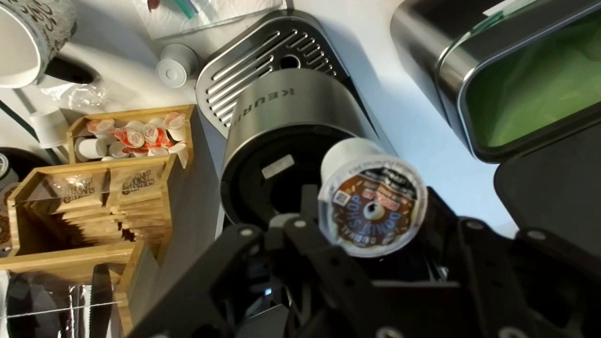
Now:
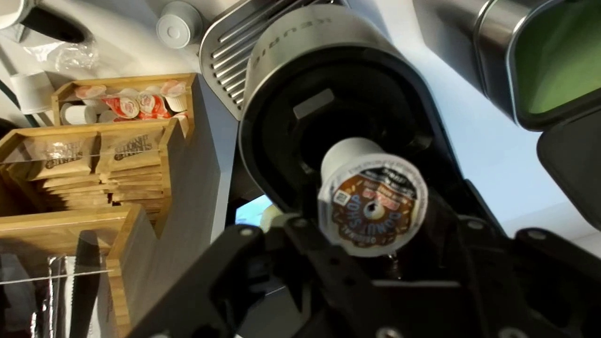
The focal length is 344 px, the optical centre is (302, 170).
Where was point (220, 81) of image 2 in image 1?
[216, 113]
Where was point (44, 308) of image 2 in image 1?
[67, 328]
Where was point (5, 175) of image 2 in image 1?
[30, 211]
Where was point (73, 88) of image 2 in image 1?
[85, 123]
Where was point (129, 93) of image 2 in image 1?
[135, 125]
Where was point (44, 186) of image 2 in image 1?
[63, 218]
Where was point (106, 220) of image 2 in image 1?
[115, 255]
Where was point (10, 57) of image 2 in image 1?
[29, 97]
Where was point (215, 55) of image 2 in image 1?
[209, 91]
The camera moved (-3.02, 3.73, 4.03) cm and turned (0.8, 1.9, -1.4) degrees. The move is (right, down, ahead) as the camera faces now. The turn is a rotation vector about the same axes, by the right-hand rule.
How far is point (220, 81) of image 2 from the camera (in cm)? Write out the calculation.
Match in image 1: (216, 113)
Lens distortion: small
With the camera's turn undone = (216, 113) rotated by (-0.8, -1.9, 1.4) degrees = (205, 115)
Parallax in y = 115 - 81 = 34 px
Pixels from centre = 115 - 170 = -55 px
Depth = (focal length * move down - pixels from centre * move ahead) / parallax = (344 * 3.73 - (-55) * 4.03) / 34 = (1283.12 - (-221.65)) / 34 = 1504.77 / 34 = 44.3 cm
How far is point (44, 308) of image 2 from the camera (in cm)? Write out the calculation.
Match in image 1: (67, 328)
Lens distortion: small
With the camera's turn undone = (67, 328) rotated by (-0.8, -1.9, 1.4) degrees = (44, 332)
Parallax in y = 332 - 308 = 24 px
Pixels from centre = 332 - 170 = 162 px
Depth = (focal length * move down - pixels from centre * move ahead) / parallax = (344 * 3.73 - 162 * 4.03) / 24 = (1283.12 - 652.86) / 24 = 630.26 / 24 = 26.3 cm
